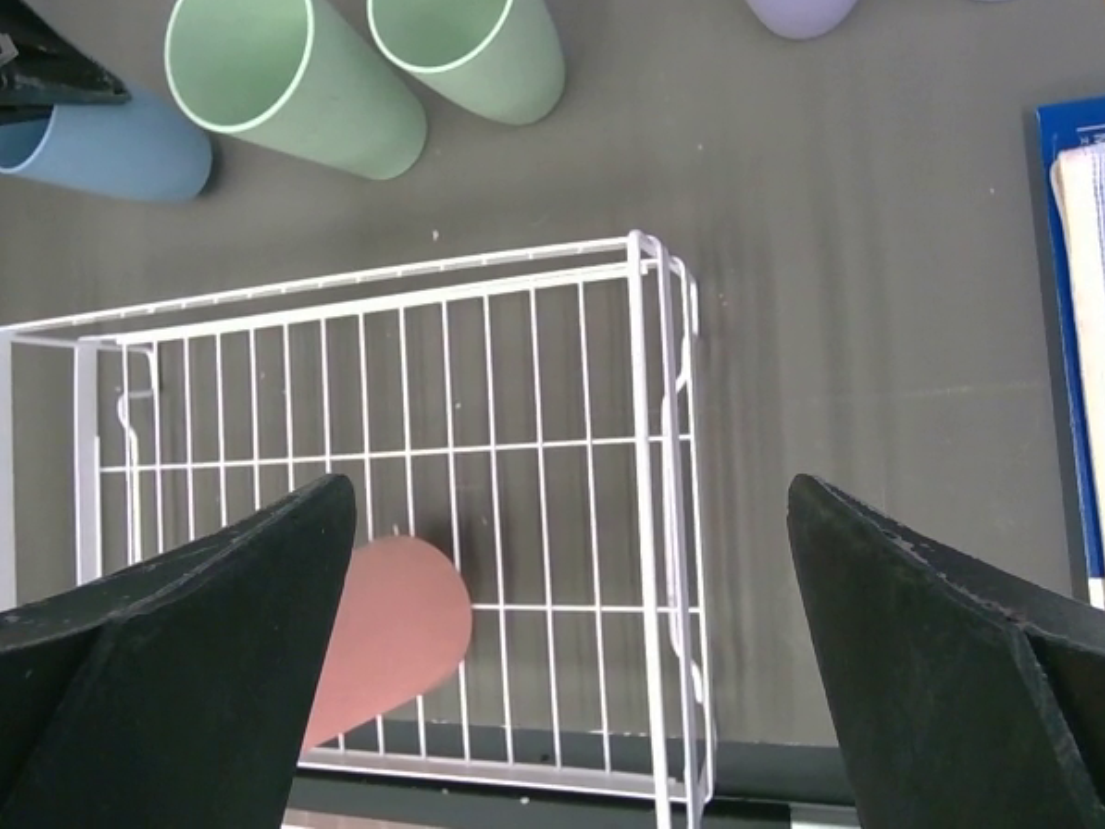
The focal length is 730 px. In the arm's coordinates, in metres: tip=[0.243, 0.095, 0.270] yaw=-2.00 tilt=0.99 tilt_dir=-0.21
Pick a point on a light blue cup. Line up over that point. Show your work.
Light blue cup: at (134, 152)
Spot straight below the gripper: (726, 463)
Gap right in the image ≈ -0.332 m
Gap up in the image ≈ 0.181 m
Image right, in the arm's axes = (cos(yaw), sin(yaw)) = (cos(-2.00), sin(-2.00)) = (-0.416, -0.909)
Image up, in the arm's axes = (-sin(yaw), cos(yaw)) = (0.909, -0.416)
Move = gap right × image right + gap up × image up = -0.332 × (-0.416, -0.909) + 0.181 × (0.909, -0.416) = (0.303, 0.226) m
Target = tip + move = (0.243, 0.095) + (0.303, 0.226) = (0.546, 0.321) m
Length of the move = √(0.303² + 0.226²) = 0.378 m
Lined up to begin with (within 0.02 m)? 0.378 ≥ 0.02, so no
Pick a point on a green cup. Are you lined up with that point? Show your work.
Green cup: at (265, 65)
Spot straight below the gripper: (726, 463)
Gap right in the image ≈ -0.234 m
Gap up in the image ≈ 0.216 m
Image right, in the arm's axes = (cos(yaw), sin(yaw)) = (cos(-2.00), sin(-2.00)) = (-0.416, -0.909)
Image up, in the arm's axes = (-sin(yaw), cos(yaw)) = (0.909, -0.416)
Move = gap right × image right + gap up × image up = -0.234 × (-0.416, -0.909) + 0.216 × (0.909, -0.416) = (0.294, 0.123) m
Target = tip + move = (0.243, 0.095) + (0.294, 0.123) = (0.537, 0.218) m
Length of the move = √(0.294² + 0.123²) = 0.319 m
Lined up (within 0.02 m)? 0.319 ≥ 0.02, so no
